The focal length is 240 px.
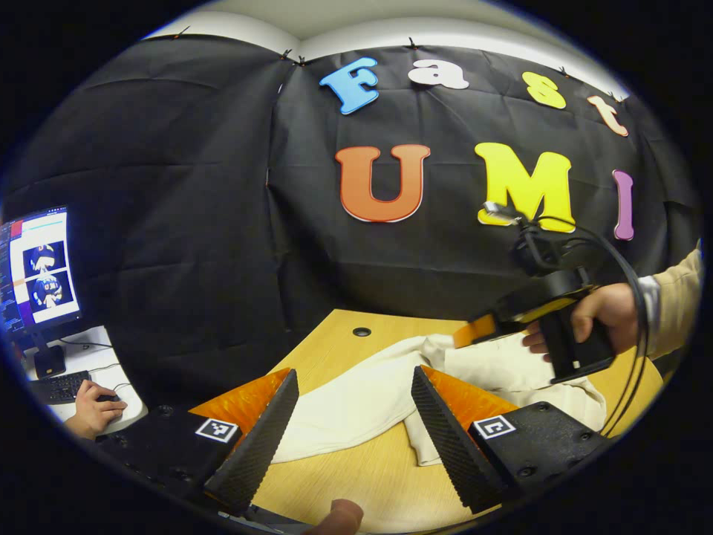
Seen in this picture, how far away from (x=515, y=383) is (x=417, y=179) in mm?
669

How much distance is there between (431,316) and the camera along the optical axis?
72.6 centimetres

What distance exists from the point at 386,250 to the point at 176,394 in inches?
41.48

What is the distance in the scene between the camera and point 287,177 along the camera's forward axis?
75.8 centimetres

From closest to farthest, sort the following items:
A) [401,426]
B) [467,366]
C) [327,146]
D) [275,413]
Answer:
[275,413] → [401,426] → [467,366] → [327,146]

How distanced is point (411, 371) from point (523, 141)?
0.822 metres

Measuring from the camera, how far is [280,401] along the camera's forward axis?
10.2cm

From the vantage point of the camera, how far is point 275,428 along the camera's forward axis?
8.8 cm

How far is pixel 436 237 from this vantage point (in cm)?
68.1

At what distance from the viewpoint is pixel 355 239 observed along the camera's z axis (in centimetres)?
76.3

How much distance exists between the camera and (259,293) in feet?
2.731

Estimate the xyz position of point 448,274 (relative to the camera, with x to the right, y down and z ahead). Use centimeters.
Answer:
(27.9, 2.3, 68.5)

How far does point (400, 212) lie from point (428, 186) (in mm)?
129

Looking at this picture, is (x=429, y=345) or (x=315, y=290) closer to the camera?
(x=429, y=345)

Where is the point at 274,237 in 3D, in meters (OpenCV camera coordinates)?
(-0.301, -0.127, 0.831)

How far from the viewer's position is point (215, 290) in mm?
721

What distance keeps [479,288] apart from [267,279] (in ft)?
2.409

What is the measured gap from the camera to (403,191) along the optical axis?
2.262 ft

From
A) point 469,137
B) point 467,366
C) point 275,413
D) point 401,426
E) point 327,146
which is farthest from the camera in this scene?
point 327,146

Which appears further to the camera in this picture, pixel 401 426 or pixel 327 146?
pixel 327 146

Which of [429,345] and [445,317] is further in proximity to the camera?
[445,317]

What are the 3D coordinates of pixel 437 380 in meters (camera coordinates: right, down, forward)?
(0.048, 0.075, 0.120)

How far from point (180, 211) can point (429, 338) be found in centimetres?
82.9
